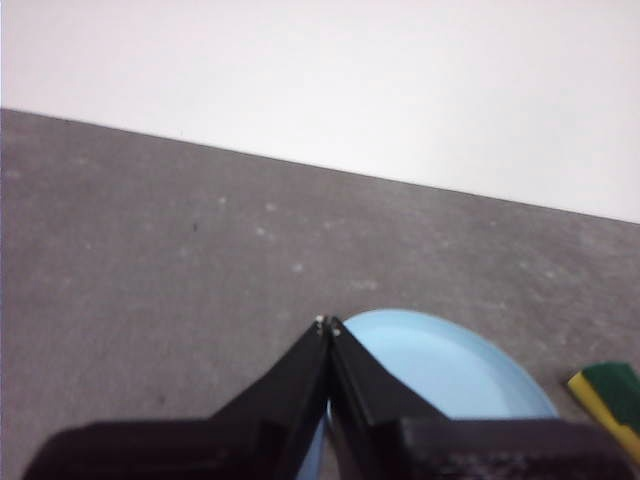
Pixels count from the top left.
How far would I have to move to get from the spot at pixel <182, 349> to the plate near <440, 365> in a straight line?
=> Approximately 23.2 cm
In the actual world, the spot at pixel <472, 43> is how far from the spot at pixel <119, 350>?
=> Approximately 70.4 cm
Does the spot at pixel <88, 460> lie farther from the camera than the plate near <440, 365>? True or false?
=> False
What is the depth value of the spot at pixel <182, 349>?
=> Approximately 36.6 cm
